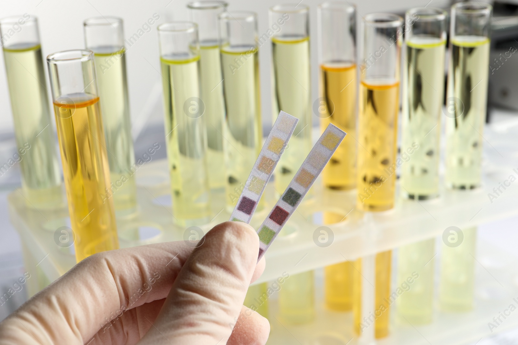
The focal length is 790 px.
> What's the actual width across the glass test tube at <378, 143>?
about 1.4 centimetres
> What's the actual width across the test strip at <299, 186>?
about 0.6 centimetres
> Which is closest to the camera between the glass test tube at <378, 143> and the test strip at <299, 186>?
the test strip
